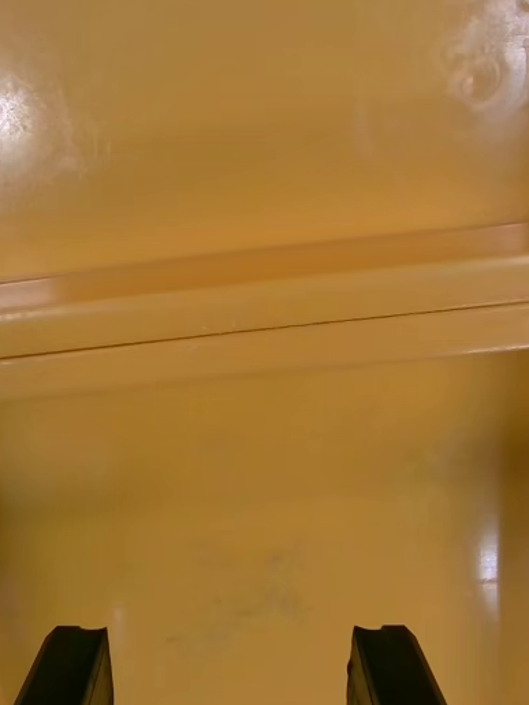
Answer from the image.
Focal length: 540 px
**The spot at x=224, y=245 or the spot at x=290, y=614: which one is nearer the camera?**
spot at x=224, y=245

**Q: distance between the spot at x=290, y=614 and the spot at x=137, y=515? Measure in cm. Just the number.**
9.6

**How do the spot at x=108, y=93 and the spot at x=131, y=459 compare, which is closer to the camera?**
spot at x=108, y=93

**Who's closer to the camera, the spot at x=301, y=630 or the spot at x=140, y=185?**
spot at x=140, y=185

**Along the viewing direction, how far away is the spot at x=137, y=515? Measure in cm. Just the number.**
25.9

